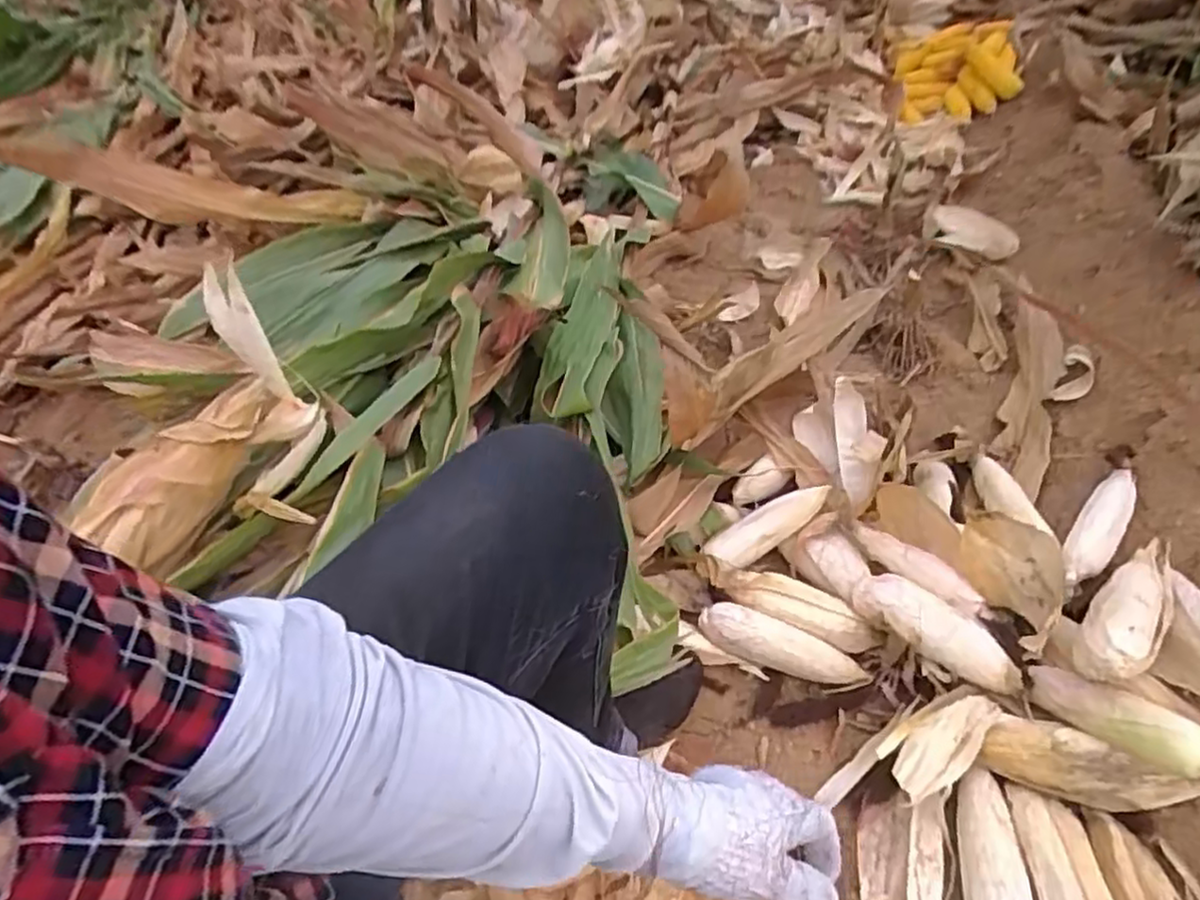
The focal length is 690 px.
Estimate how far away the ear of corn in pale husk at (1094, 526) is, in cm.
88.7
